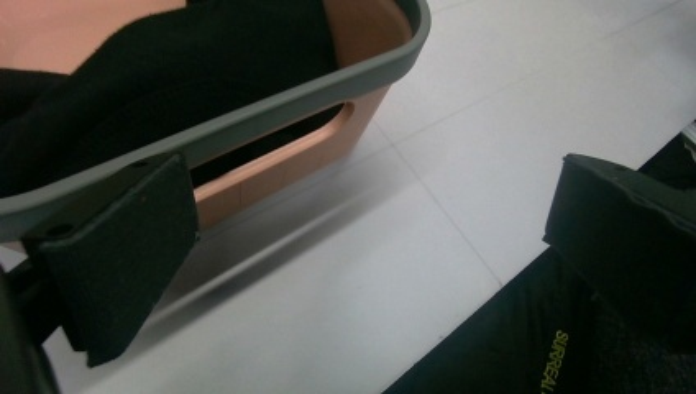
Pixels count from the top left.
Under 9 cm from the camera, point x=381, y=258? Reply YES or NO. NO
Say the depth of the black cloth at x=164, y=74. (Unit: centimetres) 12.1 cm
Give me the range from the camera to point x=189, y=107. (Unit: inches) 4.9 in
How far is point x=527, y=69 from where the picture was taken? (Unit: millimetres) 297 mm
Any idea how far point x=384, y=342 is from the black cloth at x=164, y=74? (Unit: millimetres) 148 mm
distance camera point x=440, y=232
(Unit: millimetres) 209 mm
